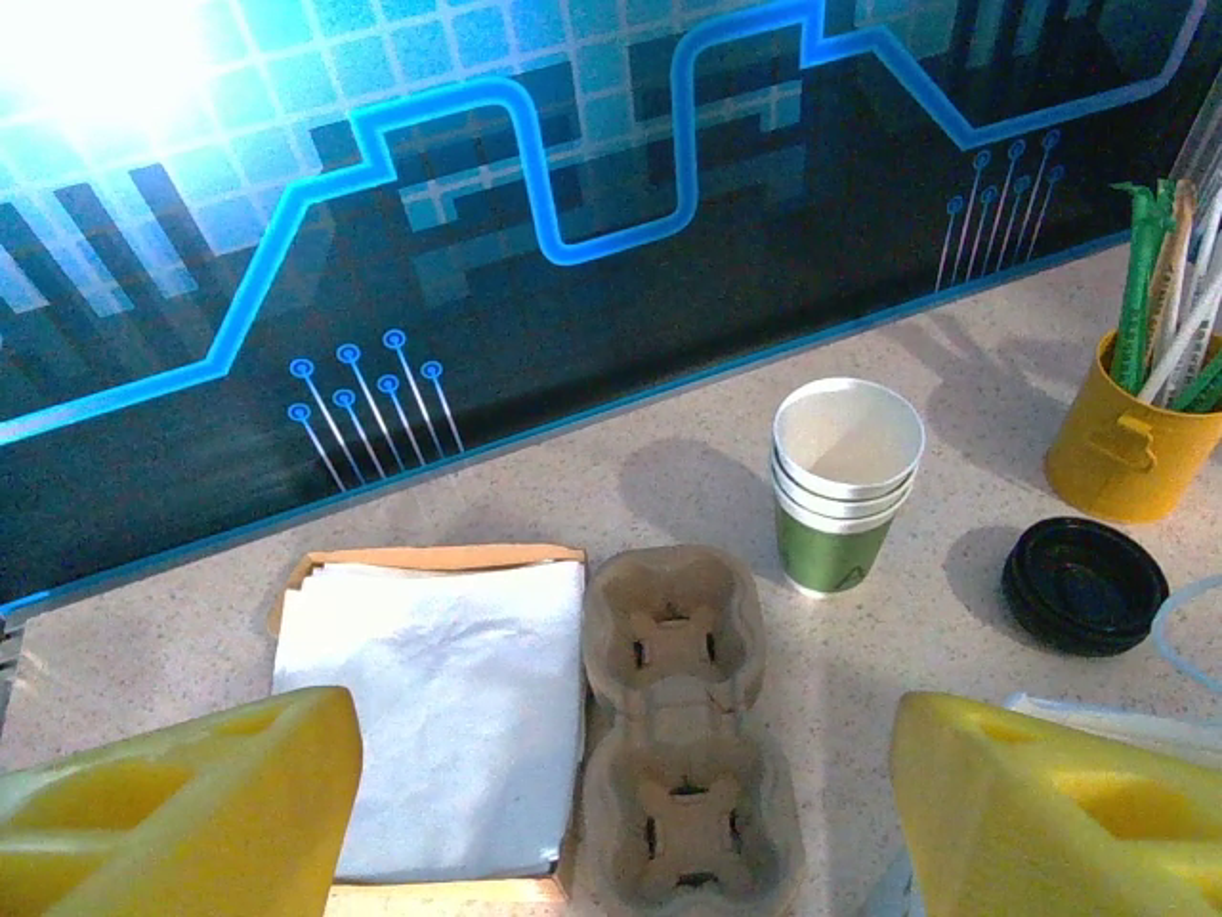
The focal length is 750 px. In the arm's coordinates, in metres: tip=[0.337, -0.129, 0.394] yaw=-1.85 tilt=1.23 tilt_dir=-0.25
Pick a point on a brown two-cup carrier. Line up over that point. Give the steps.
Brown two-cup carrier: pixel (678, 725)
Where the gripper would land: below the image
Gap right in the image: about 0.005 m
Gap up in the image: about 0.132 m
Image right, in the arm's axes = (cos(yaw), sin(yaw)) = (cos(-1.85), sin(-1.85)) = (-0.276, -0.961)
Image up, in the arm's axes = (-sin(yaw), cos(yaw)) = (0.961, -0.276)
Move = gap right * image right + gap up * image up = 0.005 * (-0.276, -0.961) + 0.132 * (0.961, -0.276) = (0.125, -0.041) m
New position = tip + move = (0.337, -0.129) + (0.125, -0.041) = (0.462, -0.170) m
Distance to move = sqrt(0.125^2 + (-0.041)^2) = 0.132 m
Lined up to begin with (within 0.02 m)? 0.132 >= 0.02, so no
